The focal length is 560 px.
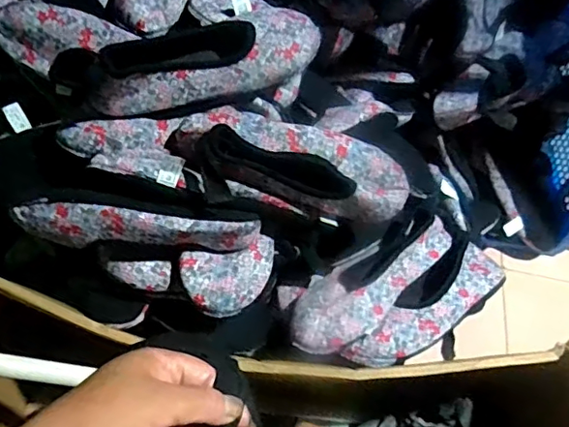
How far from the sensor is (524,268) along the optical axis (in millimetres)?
1097

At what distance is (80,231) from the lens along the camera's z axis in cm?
56.7

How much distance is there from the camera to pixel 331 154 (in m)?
0.602

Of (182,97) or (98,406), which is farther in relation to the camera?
(182,97)

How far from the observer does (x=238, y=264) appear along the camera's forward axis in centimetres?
61.7

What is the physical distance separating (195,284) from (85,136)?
0.201 metres

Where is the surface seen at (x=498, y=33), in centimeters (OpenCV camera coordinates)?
(35.7, -30.0, 92.5)

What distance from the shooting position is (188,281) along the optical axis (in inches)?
23.63

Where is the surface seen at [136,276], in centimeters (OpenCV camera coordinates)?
(-16.3, 6.9, 61.1)

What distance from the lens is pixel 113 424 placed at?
0.307 meters

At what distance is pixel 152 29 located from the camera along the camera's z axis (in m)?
0.667

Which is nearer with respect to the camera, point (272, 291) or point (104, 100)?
point (104, 100)

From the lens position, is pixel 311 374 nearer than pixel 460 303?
Yes

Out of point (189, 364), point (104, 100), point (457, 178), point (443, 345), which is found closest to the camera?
point (189, 364)

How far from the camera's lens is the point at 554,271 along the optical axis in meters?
1.073

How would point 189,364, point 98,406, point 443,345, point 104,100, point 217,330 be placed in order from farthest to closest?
point 443,345 > point 217,330 > point 104,100 > point 189,364 > point 98,406

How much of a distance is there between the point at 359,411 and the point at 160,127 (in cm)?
49.0

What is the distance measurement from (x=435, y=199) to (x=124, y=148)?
1.438ft

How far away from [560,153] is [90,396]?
1.006 meters

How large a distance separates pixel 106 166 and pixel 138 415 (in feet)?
1.023

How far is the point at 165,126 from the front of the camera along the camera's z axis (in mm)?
618

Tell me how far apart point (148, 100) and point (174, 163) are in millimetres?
91

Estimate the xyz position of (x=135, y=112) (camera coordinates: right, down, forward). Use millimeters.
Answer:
(-163, -111, 604)
